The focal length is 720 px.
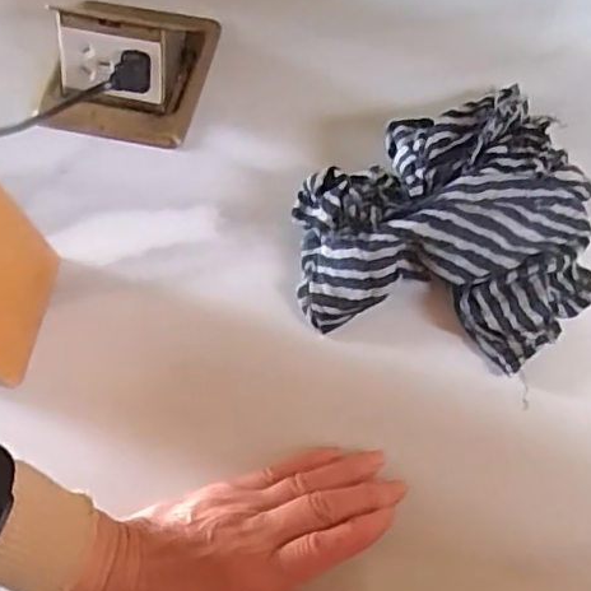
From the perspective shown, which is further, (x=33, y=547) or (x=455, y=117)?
(x=455, y=117)

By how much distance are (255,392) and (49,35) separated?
31.4cm

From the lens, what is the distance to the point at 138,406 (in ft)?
1.425

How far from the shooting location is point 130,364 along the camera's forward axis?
44.7 cm

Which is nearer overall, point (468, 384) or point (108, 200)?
point (468, 384)

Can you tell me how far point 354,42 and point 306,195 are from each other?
14.4cm

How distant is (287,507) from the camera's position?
379mm

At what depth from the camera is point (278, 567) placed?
35.8 centimetres

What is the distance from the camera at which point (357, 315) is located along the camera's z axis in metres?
0.446

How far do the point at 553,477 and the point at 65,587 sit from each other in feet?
0.880

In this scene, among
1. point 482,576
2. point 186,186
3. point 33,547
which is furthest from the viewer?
point 186,186

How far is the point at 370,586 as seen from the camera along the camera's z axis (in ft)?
1.275

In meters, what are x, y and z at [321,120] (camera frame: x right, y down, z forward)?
(0.019, -0.124, 0.509)

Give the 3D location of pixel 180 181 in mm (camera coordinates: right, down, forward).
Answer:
(-79, -78, 494)

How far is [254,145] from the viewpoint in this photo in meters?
0.498

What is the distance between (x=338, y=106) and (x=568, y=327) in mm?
220

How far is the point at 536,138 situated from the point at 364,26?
0.541 feet

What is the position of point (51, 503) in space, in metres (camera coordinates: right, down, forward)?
(-0.120, 0.102, 0.358)

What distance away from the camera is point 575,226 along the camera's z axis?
44.1 centimetres

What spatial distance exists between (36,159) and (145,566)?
291mm

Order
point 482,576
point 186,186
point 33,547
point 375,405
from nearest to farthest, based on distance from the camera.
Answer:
point 33,547
point 482,576
point 375,405
point 186,186

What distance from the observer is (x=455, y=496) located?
0.405m

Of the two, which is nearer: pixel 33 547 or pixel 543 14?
pixel 33 547
